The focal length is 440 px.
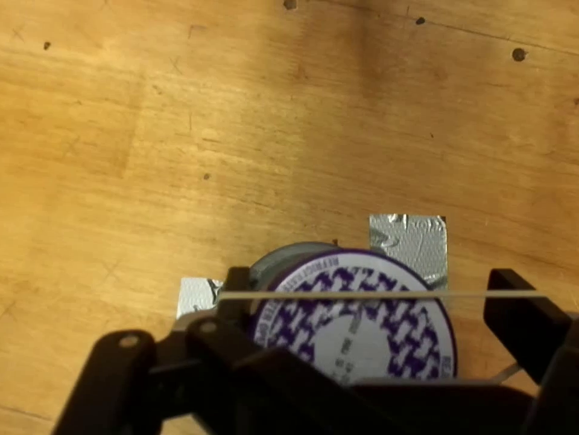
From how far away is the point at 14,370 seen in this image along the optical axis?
264mm

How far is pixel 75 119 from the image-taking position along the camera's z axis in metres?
0.291

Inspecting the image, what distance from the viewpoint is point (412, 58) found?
0.299 metres

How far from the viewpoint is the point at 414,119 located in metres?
0.292

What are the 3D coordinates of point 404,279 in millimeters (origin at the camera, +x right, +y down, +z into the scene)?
(41, 22, 157)

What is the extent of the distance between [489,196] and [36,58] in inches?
12.32

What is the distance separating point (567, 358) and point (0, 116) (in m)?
0.332

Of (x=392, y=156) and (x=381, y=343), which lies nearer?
(x=381, y=343)

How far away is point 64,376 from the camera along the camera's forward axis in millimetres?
263

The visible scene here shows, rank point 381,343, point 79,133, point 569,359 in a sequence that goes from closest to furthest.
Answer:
point 569,359, point 381,343, point 79,133

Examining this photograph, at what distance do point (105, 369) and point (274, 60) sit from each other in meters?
0.248

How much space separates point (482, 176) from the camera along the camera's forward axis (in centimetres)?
28.7

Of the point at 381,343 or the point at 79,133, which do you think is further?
the point at 79,133

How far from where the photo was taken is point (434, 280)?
275 mm

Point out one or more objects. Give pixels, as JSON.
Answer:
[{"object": "thin pale rubber band", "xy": [358, 295]}]

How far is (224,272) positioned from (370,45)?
18.0cm

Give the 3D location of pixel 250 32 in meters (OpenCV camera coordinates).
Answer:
(-0.026, -0.125, 0.301)

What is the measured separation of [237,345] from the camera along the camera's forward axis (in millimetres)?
101
